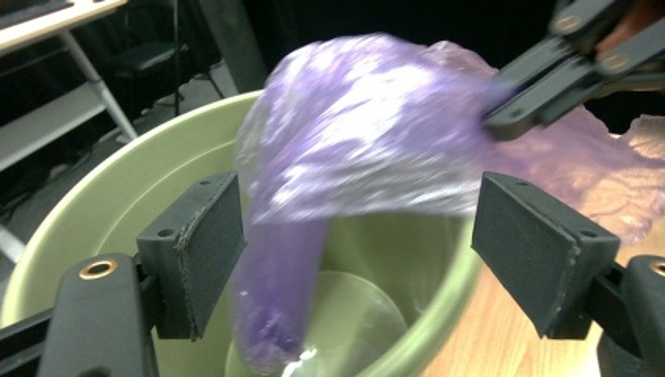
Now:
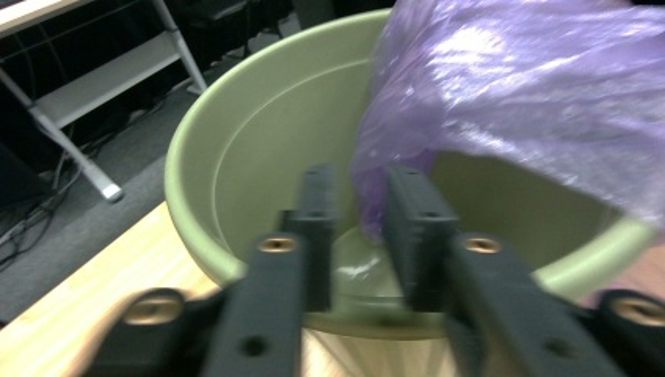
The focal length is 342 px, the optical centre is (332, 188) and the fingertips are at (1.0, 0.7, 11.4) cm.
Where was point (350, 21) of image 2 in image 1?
[232, 100]
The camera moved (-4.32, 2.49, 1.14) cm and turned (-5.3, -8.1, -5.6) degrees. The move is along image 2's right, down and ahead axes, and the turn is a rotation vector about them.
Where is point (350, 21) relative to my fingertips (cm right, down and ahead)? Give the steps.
In image 1: (232, 100)
Lens distortion: small
With the camera's turn undone = (232, 100) rotated by (5.3, 8.1, 5.6) degrees = (291, 61)
Shift in x = 291 - 350 = -59 px
Pixels from centre = 291 - 332 = -41 px
Depth = (focal length * move right - pixels from centre * move ahead) / shift = (342 * (-4.32) - (-41) * 1.14) / (-59) = (-1477.44 - (-46.74)) / (-59) = -1430.7 / (-59) = 24.2 cm
Right of the camera = (x - centre x) * depth / focal length = (350 - 332) * 24.2 / 342 = 1.3 cm
Down from the camera = (y - centre y) * depth / focal length = (21 - 188) * 24.2 / 342 = -11.8 cm
Offset = (right, down, depth) - fingertips = (1.3, -11.8, 24.2) - (1.0, 0.7, 11.4) = (0.3, -12.5, 12.8) cm
If I closed now, would that point be between the fingertips? no
